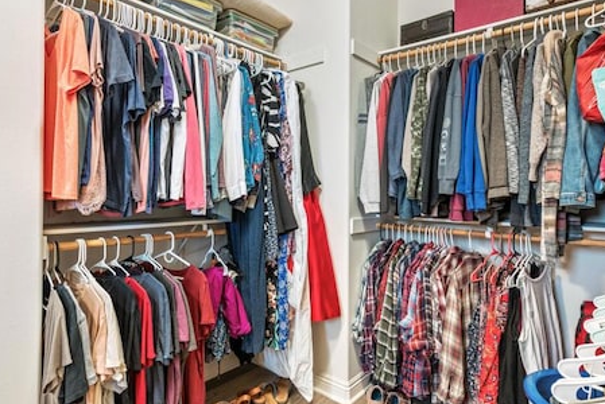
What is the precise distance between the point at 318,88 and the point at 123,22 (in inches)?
42.2

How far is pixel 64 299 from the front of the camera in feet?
3.94

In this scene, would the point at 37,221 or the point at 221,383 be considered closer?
the point at 37,221

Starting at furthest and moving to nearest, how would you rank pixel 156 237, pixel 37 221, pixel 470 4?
pixel 470 4, pixel 156 237, pixel 37 221

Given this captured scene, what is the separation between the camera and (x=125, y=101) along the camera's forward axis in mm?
1311

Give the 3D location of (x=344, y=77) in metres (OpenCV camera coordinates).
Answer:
(0.21, -0.67, 2.04)

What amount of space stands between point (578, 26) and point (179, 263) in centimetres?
219

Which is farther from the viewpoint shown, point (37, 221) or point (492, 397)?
point (492, 397)

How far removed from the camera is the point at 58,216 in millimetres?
1479

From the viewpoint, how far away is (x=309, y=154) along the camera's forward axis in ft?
6.61

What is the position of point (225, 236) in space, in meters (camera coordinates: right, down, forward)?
(-0.43, 0.19, 2.04)

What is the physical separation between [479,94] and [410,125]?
32 cm

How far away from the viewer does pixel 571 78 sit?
1595 millimetres

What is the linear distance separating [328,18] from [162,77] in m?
1.11

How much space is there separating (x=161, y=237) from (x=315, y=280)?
817 mm

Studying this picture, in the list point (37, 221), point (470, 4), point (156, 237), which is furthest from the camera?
point (470, 4)

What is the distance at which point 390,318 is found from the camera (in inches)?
78.5

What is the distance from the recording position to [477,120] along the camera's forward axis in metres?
1.77

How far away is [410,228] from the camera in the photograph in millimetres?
2265

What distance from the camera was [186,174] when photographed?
4.84ft

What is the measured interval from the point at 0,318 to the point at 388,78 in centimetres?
200

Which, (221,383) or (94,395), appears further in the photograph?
(221,383)

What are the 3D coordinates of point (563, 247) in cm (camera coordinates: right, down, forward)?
(113, 20, 175)
